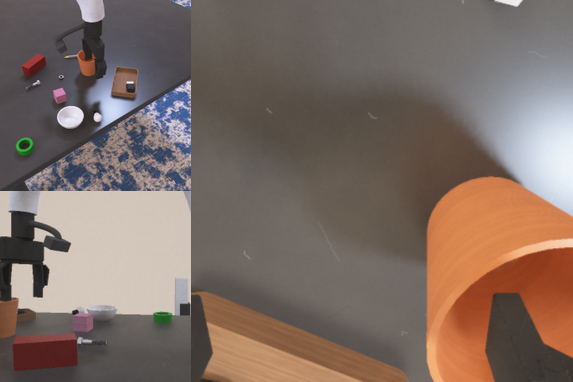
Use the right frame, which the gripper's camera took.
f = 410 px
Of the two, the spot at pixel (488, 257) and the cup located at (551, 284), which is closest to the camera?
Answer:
The spot at pixel (488, 257).
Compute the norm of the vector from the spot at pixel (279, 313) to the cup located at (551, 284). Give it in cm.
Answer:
14.2 cm.
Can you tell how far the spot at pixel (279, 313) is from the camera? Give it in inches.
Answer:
8.9 in.
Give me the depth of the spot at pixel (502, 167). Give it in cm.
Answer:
19.8 cm.
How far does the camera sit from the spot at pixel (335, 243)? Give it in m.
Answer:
0.210 m.
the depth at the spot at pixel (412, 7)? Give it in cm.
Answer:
16.5 cm.
